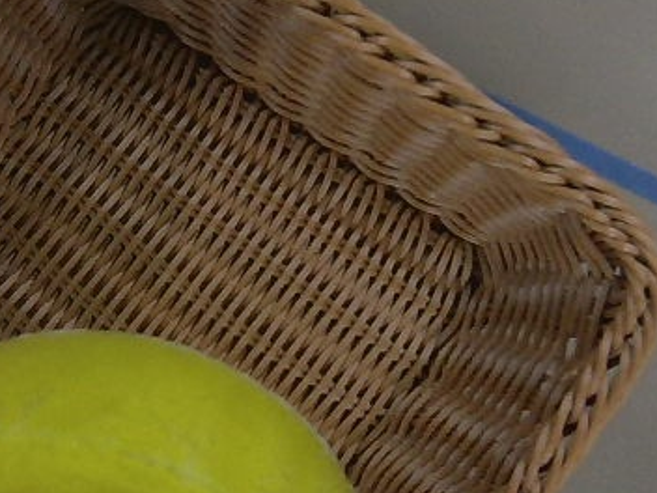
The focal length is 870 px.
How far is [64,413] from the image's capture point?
11.4cm

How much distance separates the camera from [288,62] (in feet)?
0.952

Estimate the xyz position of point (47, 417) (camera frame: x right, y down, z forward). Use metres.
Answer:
(-0.037, 0.022, 0.113)

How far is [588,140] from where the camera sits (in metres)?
0.340

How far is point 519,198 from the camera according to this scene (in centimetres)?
28.2

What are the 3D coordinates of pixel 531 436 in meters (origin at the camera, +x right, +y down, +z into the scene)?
(0.061, 0.058, 0.271)

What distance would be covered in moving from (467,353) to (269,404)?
0.177 meters

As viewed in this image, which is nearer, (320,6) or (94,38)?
(320,6)

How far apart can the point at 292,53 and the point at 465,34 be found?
0.084 metres

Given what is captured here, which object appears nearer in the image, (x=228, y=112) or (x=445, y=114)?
(x=445, y=114)

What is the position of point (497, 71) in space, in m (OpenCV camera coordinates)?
(0.065, -0.068, 0.336)

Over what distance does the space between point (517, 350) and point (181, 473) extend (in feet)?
0.670

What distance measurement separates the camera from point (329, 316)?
1.042ft

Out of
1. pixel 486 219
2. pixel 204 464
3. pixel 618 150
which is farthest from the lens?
pixel 618 150

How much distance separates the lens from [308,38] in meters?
0.273

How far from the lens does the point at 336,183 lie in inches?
12.63

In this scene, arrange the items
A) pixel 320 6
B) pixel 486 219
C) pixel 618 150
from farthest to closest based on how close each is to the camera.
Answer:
1. pixel 618 150
2. pixel 486 219
3. pixel 320 6

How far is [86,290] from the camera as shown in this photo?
31.3cm

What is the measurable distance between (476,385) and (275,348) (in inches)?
2.84

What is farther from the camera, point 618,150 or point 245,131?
point 618,150

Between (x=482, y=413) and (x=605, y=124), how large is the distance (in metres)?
0.126

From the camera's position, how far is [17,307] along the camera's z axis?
313 mm

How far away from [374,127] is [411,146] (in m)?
0.014
